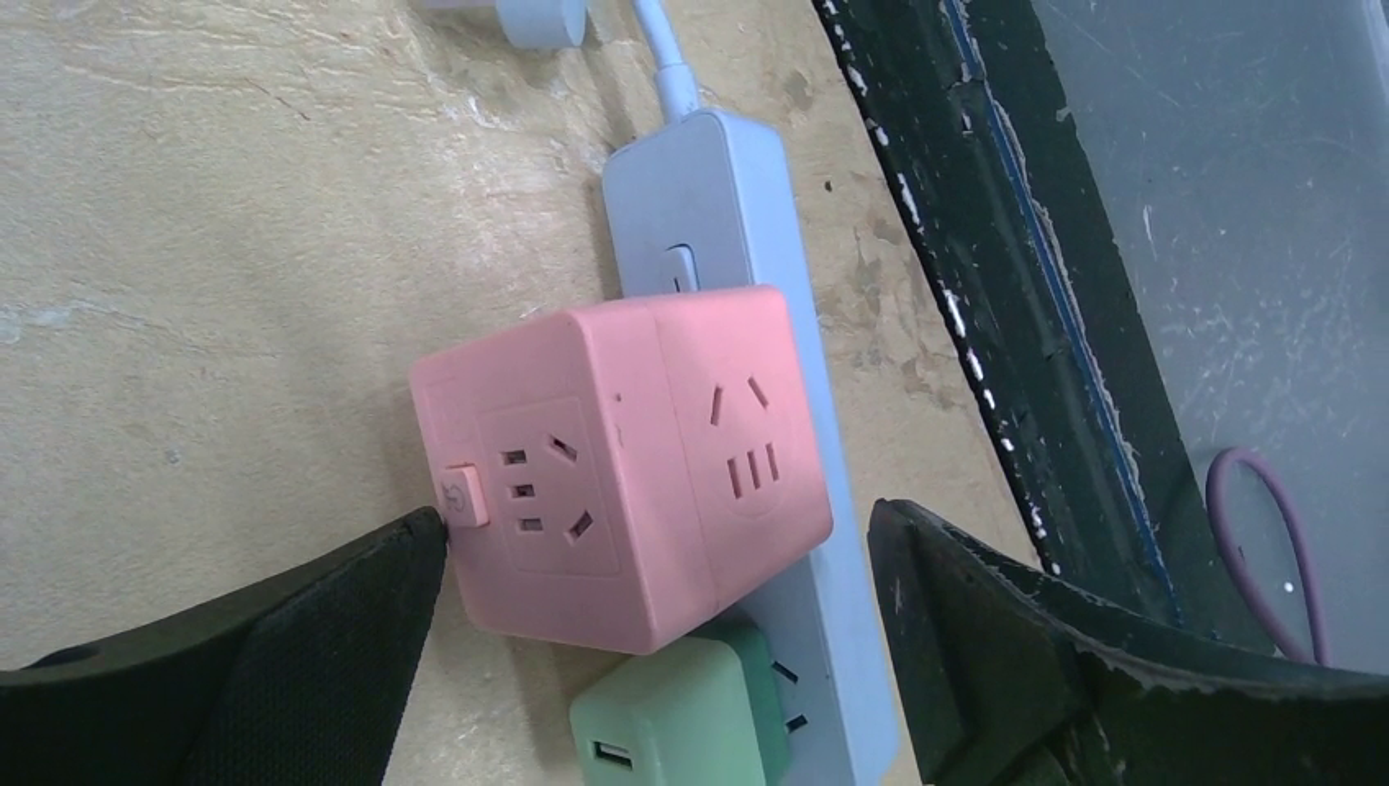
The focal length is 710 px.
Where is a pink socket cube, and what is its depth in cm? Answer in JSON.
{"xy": [615, 418], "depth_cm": 11.4}
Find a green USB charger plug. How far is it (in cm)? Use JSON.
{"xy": [677, 724], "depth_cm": 15.0}
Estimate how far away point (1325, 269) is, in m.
0.436
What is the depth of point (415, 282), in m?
0.166
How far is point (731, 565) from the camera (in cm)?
12.8
